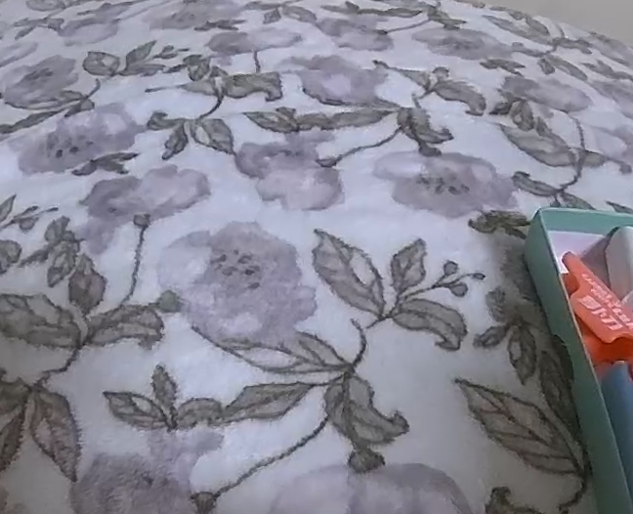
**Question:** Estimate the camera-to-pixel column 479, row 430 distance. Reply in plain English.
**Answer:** The camera is 22.1 cm from pixel column 479, row 430.

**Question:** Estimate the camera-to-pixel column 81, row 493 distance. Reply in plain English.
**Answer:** The camera is 19.2 cm from pixel column 81, row 493.

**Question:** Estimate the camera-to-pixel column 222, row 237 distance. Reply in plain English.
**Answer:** The camera is 28.3 cm from pixel column 222, row 237.

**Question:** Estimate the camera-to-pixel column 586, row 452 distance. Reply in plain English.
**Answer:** The camera is 21.8 cm from pixel column 586, row 452.

